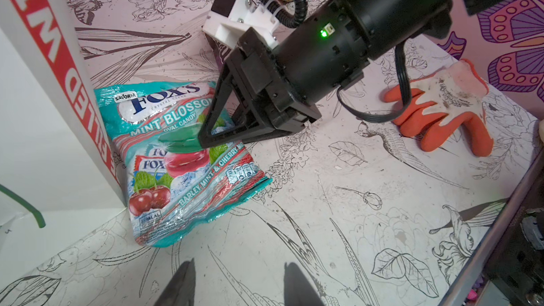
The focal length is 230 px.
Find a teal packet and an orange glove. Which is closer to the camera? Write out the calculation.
Teal packet: pixel (187, 182), depth ≈ 19.8 cm
Orange glove: pixel (447, 93), depth ≈ 35.6 cm
Compare the depths: 19.8 < 35.6
Closer: teal packet
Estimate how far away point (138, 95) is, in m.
0.238
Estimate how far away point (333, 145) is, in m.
0.293
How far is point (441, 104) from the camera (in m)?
0.337
